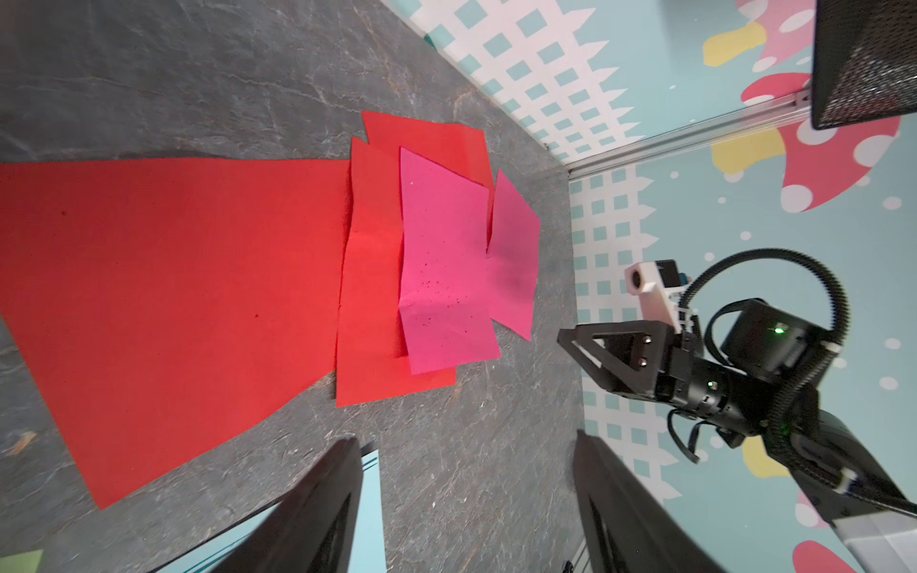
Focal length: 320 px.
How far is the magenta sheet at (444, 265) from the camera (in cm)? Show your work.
Actual size ≈ 20.7 cm
Edges: (438, 165), (452, 366)
Size in the image = sqrt((452 - 438)^2 + (366 - 165)^2) = 201 px
Depth = focal length * actual size / size in the image = 320 * 20.7 / 201 = 33.0 cm
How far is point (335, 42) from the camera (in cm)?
27.1
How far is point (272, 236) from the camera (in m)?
0.218
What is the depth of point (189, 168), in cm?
18.5
